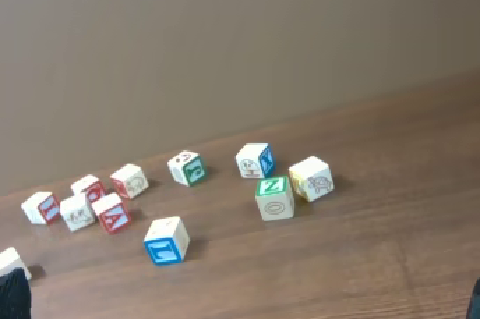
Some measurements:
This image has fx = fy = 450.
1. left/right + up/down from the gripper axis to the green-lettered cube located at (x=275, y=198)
0.022 metres to the right / 0.162 metres down
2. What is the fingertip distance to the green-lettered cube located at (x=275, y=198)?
0.335 metres
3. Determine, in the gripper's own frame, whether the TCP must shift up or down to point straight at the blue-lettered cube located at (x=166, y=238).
down
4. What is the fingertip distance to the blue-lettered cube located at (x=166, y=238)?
0.335 metres
